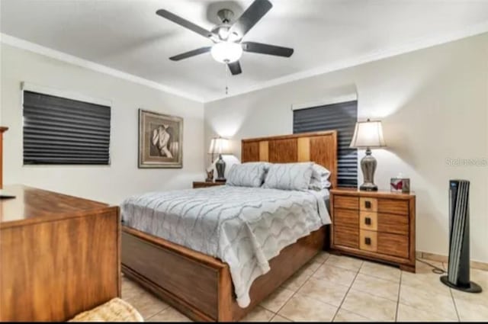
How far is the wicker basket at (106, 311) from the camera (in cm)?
85.9
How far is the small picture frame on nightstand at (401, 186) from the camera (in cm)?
260.0
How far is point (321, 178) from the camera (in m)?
3.105
